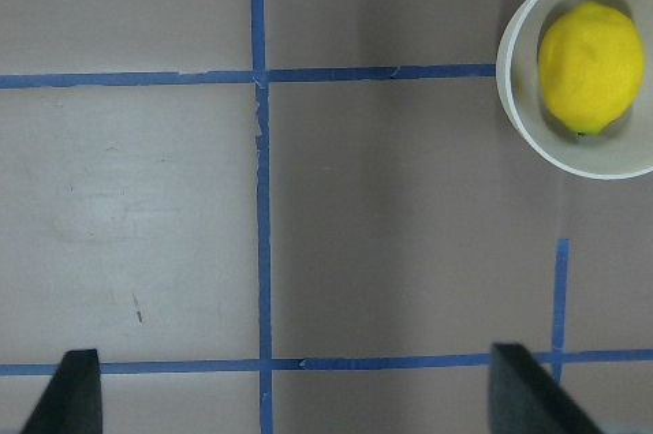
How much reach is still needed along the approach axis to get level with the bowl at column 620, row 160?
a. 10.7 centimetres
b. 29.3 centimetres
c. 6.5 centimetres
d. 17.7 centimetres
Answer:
b.
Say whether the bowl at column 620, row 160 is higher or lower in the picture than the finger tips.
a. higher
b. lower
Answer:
a.
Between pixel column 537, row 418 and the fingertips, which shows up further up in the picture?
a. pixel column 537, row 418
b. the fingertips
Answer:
b.
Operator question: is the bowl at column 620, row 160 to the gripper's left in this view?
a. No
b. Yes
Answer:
a.
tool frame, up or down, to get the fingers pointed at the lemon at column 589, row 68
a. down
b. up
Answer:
b.
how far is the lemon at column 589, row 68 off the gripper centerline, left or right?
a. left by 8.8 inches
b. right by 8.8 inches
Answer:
b.
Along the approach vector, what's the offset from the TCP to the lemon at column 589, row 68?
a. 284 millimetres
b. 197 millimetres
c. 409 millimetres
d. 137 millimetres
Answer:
a.
